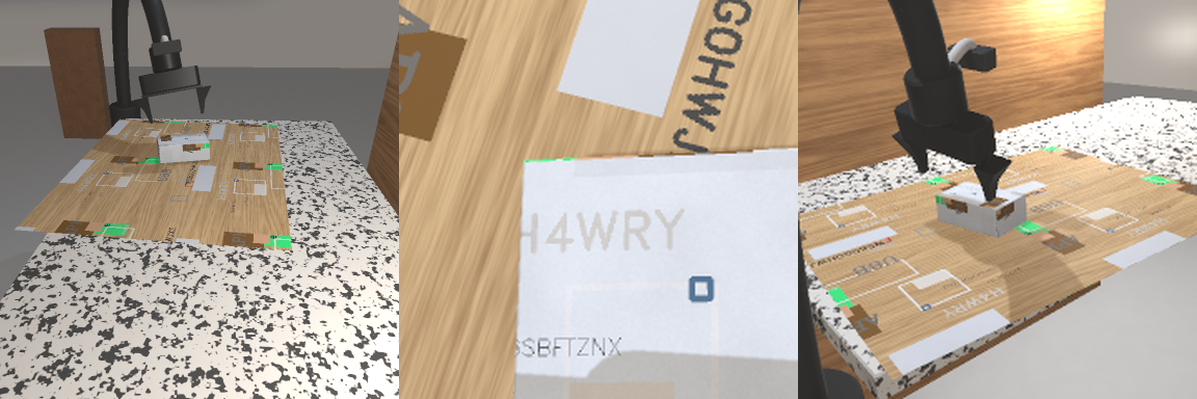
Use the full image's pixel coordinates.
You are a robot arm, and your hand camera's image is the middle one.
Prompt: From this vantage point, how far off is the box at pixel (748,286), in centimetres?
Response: Depth: 16.8 centimetres.

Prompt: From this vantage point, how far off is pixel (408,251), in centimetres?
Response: Depth: 24.2 centimetres.

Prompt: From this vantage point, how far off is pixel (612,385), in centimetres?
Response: Depth: 17.3 centimetres.

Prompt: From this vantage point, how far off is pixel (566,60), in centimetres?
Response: Depth: 24.0 centimetres.

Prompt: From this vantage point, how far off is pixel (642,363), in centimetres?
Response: Depth: 17.2 centimetres.

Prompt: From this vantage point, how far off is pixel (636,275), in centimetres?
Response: Depth: 17.7 centimetres.

